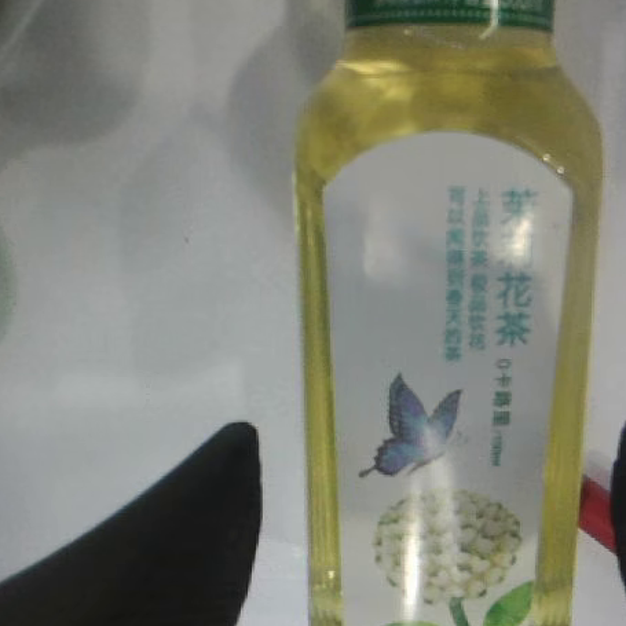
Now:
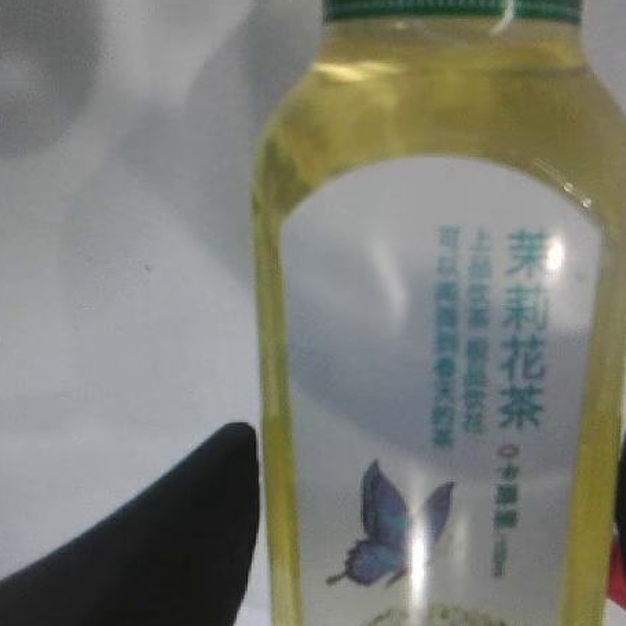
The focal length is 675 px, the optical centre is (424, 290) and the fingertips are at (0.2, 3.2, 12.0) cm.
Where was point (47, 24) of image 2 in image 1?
[105, 33]
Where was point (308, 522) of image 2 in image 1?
[344, 426]
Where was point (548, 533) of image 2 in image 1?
[534, 429]
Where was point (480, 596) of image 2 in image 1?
[482, 482]
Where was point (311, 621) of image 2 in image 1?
[345, 508]
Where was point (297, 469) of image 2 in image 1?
[335, 382]
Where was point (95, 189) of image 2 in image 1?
[147, 171]
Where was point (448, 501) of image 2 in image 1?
[457, 404]
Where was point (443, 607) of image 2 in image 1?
[453, 491]
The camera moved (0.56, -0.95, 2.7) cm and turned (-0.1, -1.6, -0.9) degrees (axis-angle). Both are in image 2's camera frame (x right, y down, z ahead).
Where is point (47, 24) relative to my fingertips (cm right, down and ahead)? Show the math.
Match in image 1: (105, 33)
Lens distortion: small
Without the rotation = (105, 33) rotated by (0.1, 1.6, 0.9) degrees = (132, 30)
Disparity in x = 132 − 47 = 85 px
Pixels from centre = 132 − 424 = -292 px
Depth = (focal length × move right − pixels from centre × move ahead) ÷ disparity = (675 × 0.56 − (-292) × 2.7) ÷ 85 = (378 − (-788.4)) ÷ 85 = 1166.4 ÷ 85 = 13.7 cm
Right of the camera = (x − centre x) × depth ÷ focal length = (47 − 424) × 13.7 ÷ 675 = -7.7 cm
Down from the camera = (y − centre y) × depth ÷ focal length = (24 − 290) × 13.7 ÷ 675 = -5.4 cm
From the fingertips = (right, down, depth) − fingertips = (-7.7, -5.4, 13.7) − (0.2, 3.2, 12.0) = (-7.9, -8.6, 1.7) cm
Between the fingers? no
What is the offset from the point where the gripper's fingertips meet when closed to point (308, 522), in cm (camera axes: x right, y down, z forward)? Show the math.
Match in image 1: (344, 426)
Lens distortion: small
Without the rotation = (344, 426) rotated by (0.1, 1.6, 0.9) degrees = (361, 423)
Disparity in y = 423 − 522 = -99 px
Pixels from centre = 423 − 290 = 133 px
Depth = (focal length × move down − pixels from centre × move ahead) ÷ disparity = (675 × (-0.95) − 133 × 2.7) ÷ (-99) = (-641.25 − 359.1) ÷ (-99) = -1000.35 ÷ (-99) = 10.1 cm
Right of the camera = (x − centre x) × depth ÷ focal length = (308 − 424) × 10.1 ÷ 675 = -1.7 cm
Down from the camera = (y − centre y) × depth ÷ focal length = (522 − 290) × 10.1 ÷ 675 = 3.5 cm
From the fingertips = (right, down, depth) − fingertips = (-1.7, 3.5, 10.1) − (0.2, 3.2, 12.0) = (-1.9, 0.3, -1.9) cm
Between the fingers? yes
